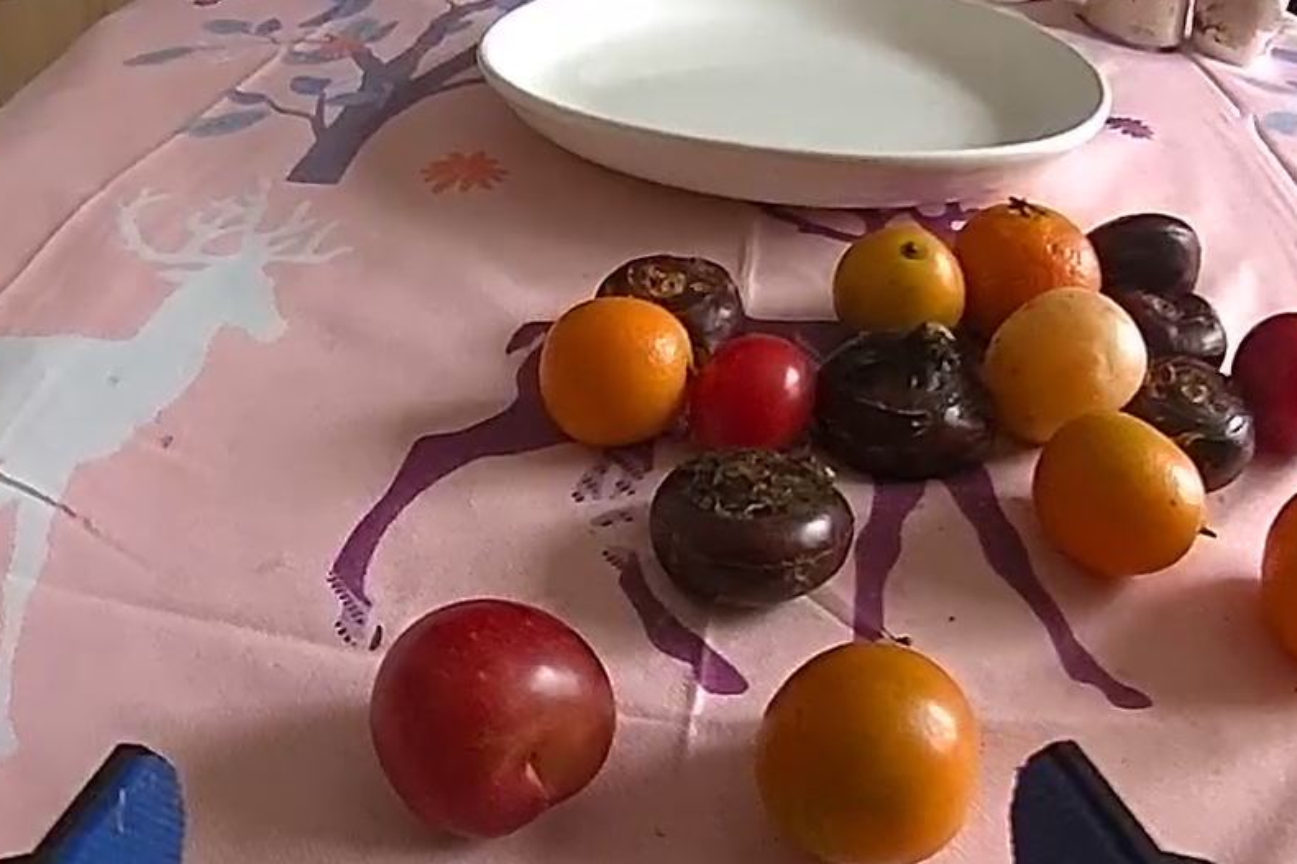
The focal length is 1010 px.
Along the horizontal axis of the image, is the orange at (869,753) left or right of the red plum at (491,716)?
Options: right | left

right

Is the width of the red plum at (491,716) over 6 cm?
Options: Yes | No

No

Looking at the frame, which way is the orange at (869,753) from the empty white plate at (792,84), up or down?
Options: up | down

down

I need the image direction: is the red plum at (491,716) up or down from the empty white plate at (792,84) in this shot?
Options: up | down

down

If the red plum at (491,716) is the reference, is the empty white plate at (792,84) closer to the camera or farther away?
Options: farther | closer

farther

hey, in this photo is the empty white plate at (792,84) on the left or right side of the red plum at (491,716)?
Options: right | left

right

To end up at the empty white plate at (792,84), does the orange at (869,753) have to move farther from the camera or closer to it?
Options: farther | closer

farther

